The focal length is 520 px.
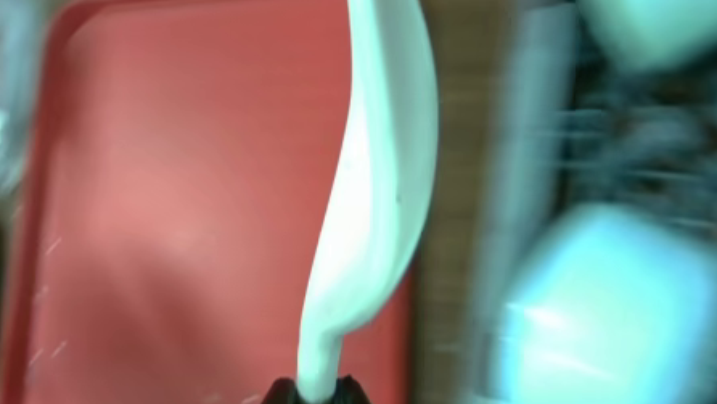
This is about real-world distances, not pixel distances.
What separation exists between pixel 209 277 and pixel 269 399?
304 millimetres

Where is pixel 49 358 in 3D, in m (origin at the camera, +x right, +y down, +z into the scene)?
(-0.237, 0.120, 0.377)

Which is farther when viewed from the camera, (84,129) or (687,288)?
(84,129)

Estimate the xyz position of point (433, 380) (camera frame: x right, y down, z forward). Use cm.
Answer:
(4.7, 11.4, 33.5)

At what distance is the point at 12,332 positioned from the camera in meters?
0.375

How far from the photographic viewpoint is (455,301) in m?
0.341

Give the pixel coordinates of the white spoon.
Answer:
[376, 132]

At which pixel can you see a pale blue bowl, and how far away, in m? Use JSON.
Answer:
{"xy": [608, 324], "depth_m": 0.208}

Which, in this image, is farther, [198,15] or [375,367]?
[198,15]

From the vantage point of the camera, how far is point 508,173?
1.148 feet

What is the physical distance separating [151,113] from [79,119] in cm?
6.5

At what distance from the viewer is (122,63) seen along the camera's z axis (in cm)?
40.9

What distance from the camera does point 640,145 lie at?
32.6 centimetres

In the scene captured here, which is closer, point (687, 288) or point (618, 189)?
point (687, 288)

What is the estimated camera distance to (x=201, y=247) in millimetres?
372

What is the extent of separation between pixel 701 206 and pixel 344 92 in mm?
232

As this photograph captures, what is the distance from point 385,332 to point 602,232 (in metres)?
0.160

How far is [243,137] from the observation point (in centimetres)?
38.2

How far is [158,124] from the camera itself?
395 mm
